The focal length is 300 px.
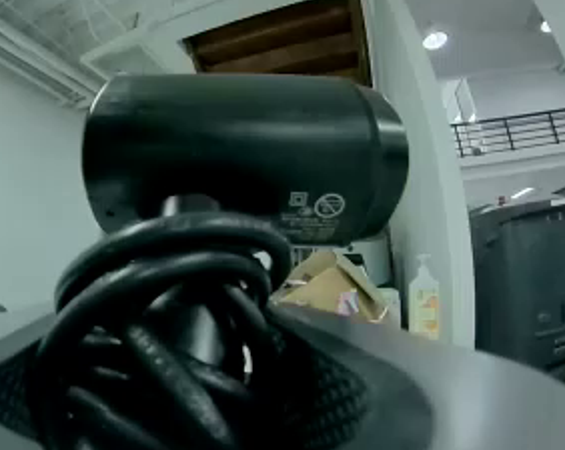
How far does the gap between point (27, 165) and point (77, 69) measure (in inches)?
40.30

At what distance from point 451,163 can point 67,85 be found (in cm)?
285.8

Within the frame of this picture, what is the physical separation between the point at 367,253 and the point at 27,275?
2645 millimetres

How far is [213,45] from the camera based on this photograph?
6.475 ft

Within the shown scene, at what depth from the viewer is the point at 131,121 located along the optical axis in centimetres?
9.5

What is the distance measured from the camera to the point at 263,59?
2118mm

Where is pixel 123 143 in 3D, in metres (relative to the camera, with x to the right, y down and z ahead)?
(-0.056, -0.029, 0.096)

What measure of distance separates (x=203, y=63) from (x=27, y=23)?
5.125 feet

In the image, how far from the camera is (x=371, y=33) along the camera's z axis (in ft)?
6.584

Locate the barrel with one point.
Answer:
[245,153]

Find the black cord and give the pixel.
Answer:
(155,397)

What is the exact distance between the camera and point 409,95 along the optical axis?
1599 mm

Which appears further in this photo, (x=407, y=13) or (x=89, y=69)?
(x=89, y=69)

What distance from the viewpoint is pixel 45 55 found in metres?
1.631

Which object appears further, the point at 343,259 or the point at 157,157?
the point at 343,259

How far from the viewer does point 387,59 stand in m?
1.873

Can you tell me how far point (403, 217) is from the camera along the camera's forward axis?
2.370 metres

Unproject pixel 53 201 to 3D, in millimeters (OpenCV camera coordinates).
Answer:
(-2006, -138, 2173)

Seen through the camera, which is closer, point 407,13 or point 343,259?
point 343,259
